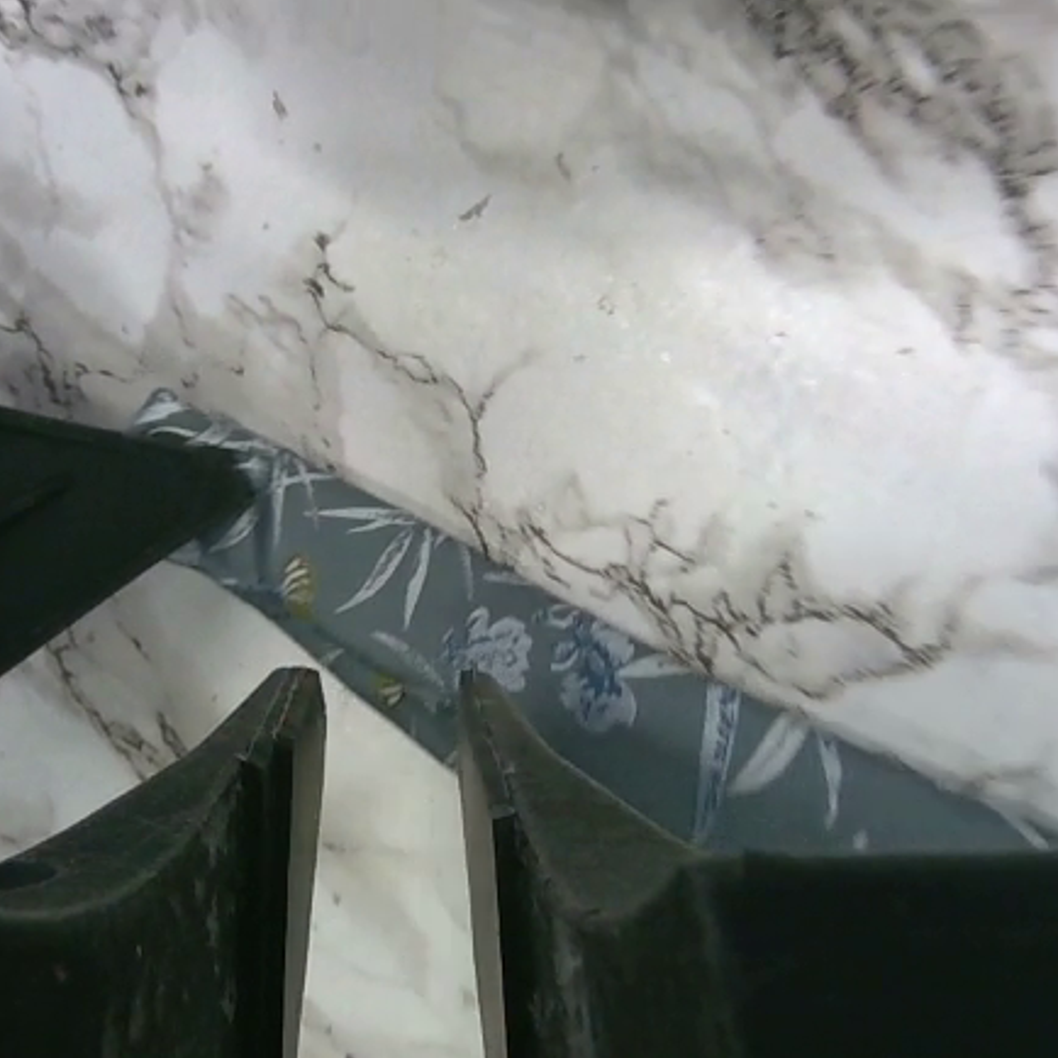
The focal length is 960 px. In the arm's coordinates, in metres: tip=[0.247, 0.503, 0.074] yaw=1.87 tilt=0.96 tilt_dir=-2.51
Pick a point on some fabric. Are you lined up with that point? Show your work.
Fabric: pixel (391, 600)
Spot straight below the gripper: (502, 670)
Error right in the image: about -0.024 m
Error up in the image: about 0.015 m
Image right, in the arm's axes = (cos(yaw), sin(yaw)) = (cos(1.87), sin(1.87)) = (-0.295, 0.956)
Image up, in the arm's axes = (-sin(yaw), cos(yaw)) = (-0.956, -0.295)
Move = error right * image right + error up * image up = -0.024 * (-0.295, 0.956) + 0.015 * (-0.956, -0.295) = (-0.007, -0.027) m
New position = tip + move = (0.247, 0.503) + (-0.007, -0.027) = (0.240, 0.476) m
Length of the move = sqrt((-0.007)^2 + (-0.027)^2) = 0.028 m
Lined up (within 0.02 m)? 0.028 >= 0.02, so no
